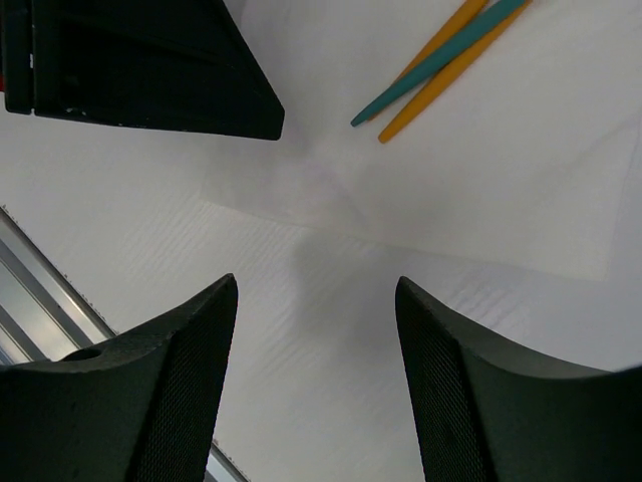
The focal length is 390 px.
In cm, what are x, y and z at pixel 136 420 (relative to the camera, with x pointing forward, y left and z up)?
(7.1, 3.4, -3.3)

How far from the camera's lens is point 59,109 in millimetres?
97

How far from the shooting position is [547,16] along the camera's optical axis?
0.620 ft

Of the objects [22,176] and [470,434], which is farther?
[22,176]

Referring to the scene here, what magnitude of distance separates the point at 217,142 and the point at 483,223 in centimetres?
14.8

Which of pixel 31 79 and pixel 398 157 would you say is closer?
pixel 31 79

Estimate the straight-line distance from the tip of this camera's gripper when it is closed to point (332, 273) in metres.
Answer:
0.060

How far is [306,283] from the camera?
211 mm

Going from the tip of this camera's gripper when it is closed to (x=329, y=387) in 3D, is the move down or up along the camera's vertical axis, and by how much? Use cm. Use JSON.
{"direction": "down", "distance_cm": 6.0}

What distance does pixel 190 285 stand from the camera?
222mm

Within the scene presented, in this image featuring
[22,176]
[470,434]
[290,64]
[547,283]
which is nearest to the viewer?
[470,434]

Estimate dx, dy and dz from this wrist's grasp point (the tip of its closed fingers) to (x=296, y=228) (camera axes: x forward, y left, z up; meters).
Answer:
(0.062, 0.011, 0.024)

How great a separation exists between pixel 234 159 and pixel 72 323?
0.141 metres

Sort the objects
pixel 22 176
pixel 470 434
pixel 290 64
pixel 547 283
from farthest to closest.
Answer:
1. pixel 22 176
2. pixel 290 64
3. pixel 547 283
4. pixel 470 434

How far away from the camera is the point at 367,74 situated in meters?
0.204

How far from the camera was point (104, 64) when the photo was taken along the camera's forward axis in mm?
107

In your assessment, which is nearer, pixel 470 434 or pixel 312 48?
pixel 470 434

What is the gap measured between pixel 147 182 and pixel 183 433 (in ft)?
0.550

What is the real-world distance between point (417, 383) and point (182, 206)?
0.534ft

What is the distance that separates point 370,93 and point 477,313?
0.410ft

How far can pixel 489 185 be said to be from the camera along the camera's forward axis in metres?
0.194

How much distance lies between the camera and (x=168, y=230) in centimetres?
22.4

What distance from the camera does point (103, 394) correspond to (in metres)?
0.060

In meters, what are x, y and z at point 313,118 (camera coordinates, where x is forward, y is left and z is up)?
(0.209, 0.005, 0.065)

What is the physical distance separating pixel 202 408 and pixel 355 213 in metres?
0.126

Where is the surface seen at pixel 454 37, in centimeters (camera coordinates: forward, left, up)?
(18.8, -6.4, 9.8)

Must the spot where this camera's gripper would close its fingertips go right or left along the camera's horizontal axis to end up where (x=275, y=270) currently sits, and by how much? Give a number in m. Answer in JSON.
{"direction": "left", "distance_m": 0.023}
